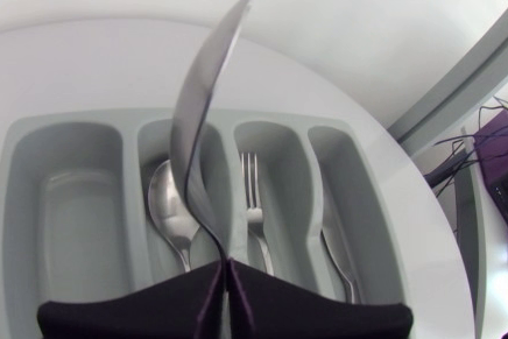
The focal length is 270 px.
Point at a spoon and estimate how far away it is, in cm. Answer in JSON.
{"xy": [176, 225], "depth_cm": 18.3}
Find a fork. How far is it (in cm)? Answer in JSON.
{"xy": [248, 157], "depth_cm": 21.7}
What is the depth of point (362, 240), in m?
0.217
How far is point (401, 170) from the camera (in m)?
0.337
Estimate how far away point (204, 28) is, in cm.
33.6
